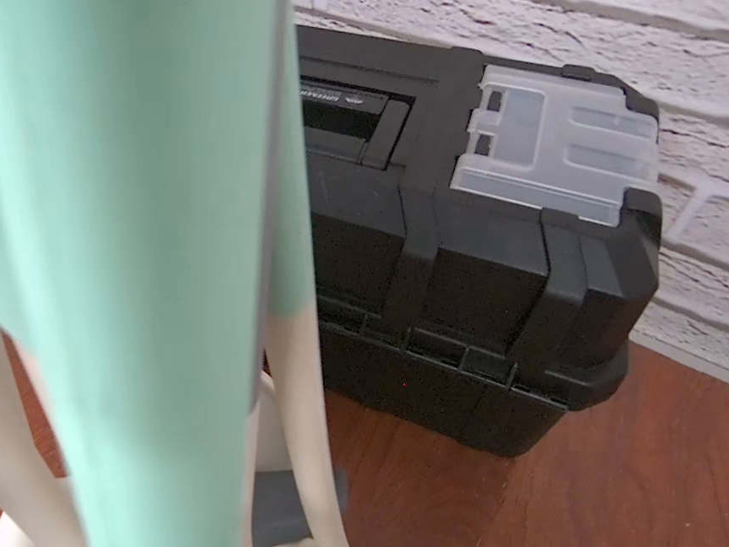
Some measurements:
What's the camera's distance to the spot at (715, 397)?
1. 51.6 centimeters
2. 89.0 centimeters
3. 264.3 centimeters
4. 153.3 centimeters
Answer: 1
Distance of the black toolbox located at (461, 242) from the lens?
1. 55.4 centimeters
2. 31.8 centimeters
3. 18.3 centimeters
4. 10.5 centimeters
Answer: 2
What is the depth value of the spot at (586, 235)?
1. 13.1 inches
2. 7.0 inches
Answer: 1
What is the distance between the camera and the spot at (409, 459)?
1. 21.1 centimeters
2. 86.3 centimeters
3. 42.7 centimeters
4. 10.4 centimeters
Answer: 3
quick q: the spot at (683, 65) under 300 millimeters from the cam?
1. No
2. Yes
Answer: 1
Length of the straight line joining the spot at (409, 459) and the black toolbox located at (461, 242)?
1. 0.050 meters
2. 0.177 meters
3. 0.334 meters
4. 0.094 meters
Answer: 2
